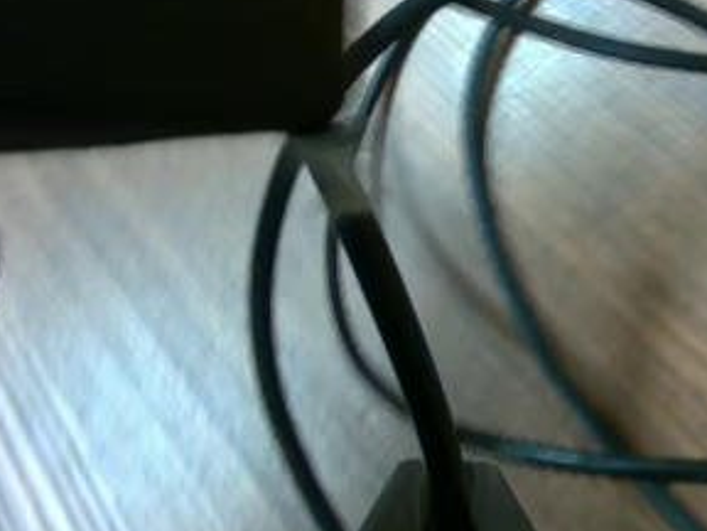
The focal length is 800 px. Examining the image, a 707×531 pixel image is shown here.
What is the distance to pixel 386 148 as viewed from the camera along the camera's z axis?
19.6 cm

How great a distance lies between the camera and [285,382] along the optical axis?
0.200m

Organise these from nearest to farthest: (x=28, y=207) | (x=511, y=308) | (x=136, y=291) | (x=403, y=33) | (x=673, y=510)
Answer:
(x=673, y=510)
(x=511, y=308)
(x=403, y=33)
(x=136, y=291)
(x=28, y=207)

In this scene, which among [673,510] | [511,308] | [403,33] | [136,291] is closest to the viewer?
[673,510]

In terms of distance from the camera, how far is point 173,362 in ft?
0.713

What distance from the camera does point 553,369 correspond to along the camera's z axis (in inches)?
6.58

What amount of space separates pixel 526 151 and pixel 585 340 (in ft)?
0.147

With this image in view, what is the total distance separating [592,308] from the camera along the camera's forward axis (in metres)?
0.166

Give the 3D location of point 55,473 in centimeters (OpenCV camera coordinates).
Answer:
(-8.0, 5.6, 23.1)

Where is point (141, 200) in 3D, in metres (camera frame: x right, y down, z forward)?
(-0.059, -0.019, 0.232)

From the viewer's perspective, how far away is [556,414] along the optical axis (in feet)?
0.546

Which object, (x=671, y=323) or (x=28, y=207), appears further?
(x=28, y=207)

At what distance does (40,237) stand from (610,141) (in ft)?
0.556

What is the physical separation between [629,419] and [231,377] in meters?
0.099

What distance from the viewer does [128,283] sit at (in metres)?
0.229

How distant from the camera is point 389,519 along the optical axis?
7.8cm

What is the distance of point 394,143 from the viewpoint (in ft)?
0.641

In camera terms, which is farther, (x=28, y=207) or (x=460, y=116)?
(x=28, y=207)

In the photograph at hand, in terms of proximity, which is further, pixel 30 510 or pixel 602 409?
pixel 30 510

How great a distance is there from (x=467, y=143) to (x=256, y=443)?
0.291ft

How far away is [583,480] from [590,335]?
0.029 m

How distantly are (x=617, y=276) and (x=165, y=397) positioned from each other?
12.1 cm

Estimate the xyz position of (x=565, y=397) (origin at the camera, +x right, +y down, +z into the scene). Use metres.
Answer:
(0.045, 0.027, 0.165)
